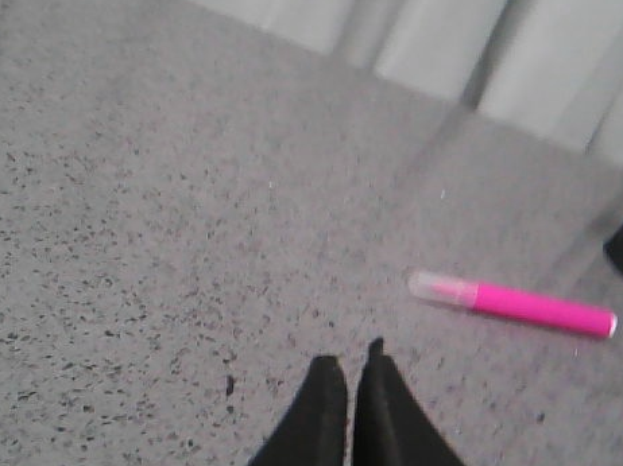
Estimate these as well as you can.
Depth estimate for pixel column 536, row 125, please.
about 65 cm
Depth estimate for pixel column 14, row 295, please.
about 25 cm
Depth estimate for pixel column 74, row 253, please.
about 28 cm
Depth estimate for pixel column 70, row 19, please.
about 44 cm
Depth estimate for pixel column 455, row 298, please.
about 35 cm
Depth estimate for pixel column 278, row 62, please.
about 53 cm
